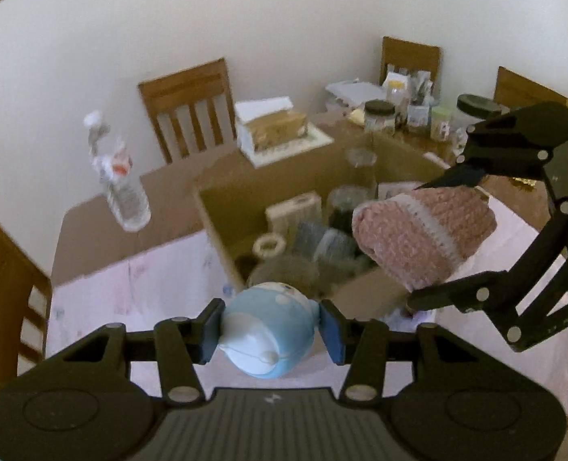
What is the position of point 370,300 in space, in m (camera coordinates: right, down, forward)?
(0.080, 0.064, 0.264)

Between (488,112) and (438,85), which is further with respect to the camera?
(438,85)

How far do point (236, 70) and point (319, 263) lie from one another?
1.204 meters

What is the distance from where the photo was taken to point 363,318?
0.286 metres

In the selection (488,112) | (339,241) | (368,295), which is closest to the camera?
(368,295)

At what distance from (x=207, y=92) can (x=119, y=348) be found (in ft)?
4.231

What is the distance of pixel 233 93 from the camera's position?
126.5cm

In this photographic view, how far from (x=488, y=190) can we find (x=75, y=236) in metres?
0.813

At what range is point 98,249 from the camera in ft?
1.542

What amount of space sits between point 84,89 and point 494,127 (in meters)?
1.344

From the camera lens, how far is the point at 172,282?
1.262ft

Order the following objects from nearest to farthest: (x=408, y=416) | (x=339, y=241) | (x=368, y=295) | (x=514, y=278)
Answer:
(x=408, y=416), (x=514, y=278), (x=368, y=295), (x=339, y=241)

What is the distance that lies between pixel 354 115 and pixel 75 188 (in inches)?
48.23

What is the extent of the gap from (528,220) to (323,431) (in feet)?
1.791

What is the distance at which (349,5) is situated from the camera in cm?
119.9

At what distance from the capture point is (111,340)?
0.257ft

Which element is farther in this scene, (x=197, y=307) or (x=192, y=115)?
(x=192, y=115)

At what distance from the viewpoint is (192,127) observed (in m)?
1.237

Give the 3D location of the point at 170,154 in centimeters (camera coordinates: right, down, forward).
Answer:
(-50.3, -34.0, 124.6)

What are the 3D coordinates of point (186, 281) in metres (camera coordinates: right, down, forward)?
(-0.130, 0.068, 0.386)

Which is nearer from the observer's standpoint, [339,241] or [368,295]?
[368,295]

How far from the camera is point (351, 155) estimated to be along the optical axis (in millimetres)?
415

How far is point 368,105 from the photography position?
61.6cm
